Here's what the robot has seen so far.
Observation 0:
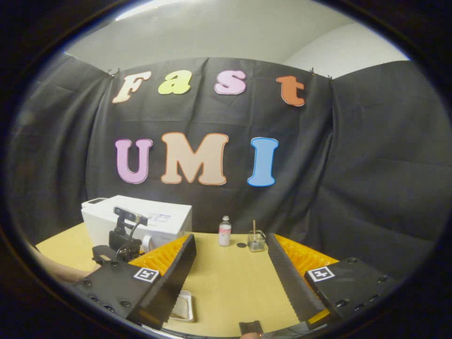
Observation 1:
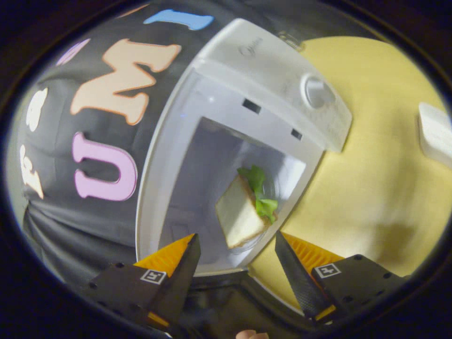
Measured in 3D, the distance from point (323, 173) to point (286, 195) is 8cm.
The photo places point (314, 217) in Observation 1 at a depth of 21cm.
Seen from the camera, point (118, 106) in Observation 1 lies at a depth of 36cm.
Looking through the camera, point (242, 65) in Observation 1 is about 9cm away.
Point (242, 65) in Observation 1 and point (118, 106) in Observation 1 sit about 49cm from each other.
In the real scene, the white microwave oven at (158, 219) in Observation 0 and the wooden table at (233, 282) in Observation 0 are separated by 39cm, point to point.
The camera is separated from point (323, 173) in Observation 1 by 22cm.
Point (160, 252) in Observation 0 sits 10cm from the camera.
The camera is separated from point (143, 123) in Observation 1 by 43cm.
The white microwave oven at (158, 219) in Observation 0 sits 47cm from the camera.
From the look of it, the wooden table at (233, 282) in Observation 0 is 40cm from the camera.
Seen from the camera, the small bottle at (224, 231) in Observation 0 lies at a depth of 68cm.
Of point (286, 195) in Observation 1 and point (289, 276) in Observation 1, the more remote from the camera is point (286, 195) in Observation 1.
